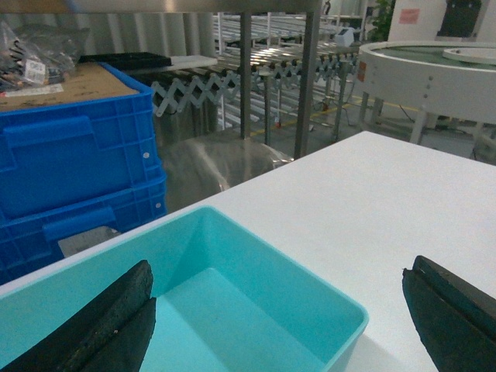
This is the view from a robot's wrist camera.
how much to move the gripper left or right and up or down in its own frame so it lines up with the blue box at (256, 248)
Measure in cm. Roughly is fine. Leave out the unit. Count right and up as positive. (-1, -16)
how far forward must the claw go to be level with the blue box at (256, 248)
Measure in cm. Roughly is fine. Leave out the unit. 19
